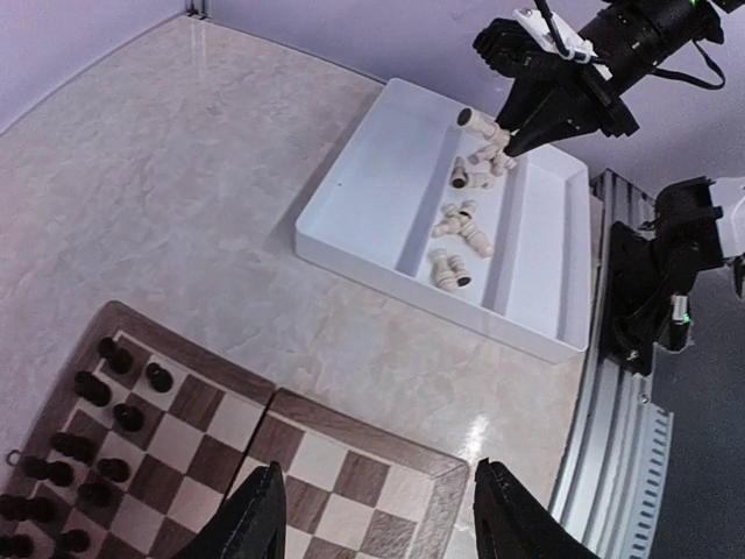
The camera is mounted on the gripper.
(1) If the end effector travels 20 inches straight along where it's pointed, does it stop short of the small cream wooden pawn located at (444, 276)? Format: JSON
Solution: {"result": false}
(2) right of the claw: the small cream wooden pawn located at (444, 276)? Format: JSON
Solution: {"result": true}
(3) Would moving the gripper 7.7 inches in its pointing direction leave it still before the white rectangular plastic tray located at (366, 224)? Format: JSON
Solution: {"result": true}
(4) Are the gripper and the white rectangular plastic tray aligned to within 0.6 inches? Format: JSON
Solution: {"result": false}
